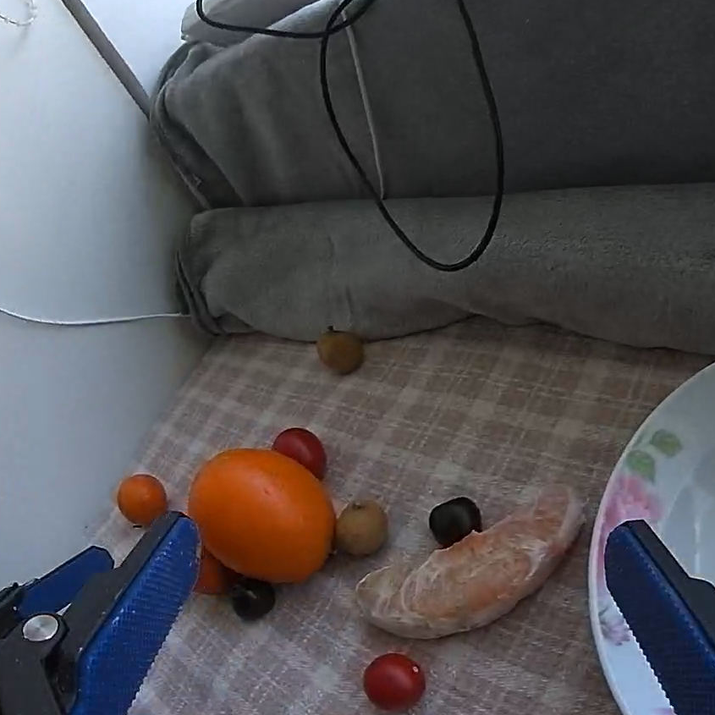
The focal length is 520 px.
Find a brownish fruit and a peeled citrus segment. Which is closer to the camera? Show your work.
Brownish fruit: at (362, 527), depth ≈ 23.5 cm
Peeled citrus segment: at (466, 584), depth ≈ 18.6 cm
Comparison: 18.6 < 23.5
Closer to the camera: peeled citrus segment
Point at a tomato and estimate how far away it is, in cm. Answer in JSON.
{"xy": [395, 684], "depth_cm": 17.7}
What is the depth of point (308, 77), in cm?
27.2
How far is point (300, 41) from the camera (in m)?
0.251
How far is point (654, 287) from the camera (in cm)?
20.7
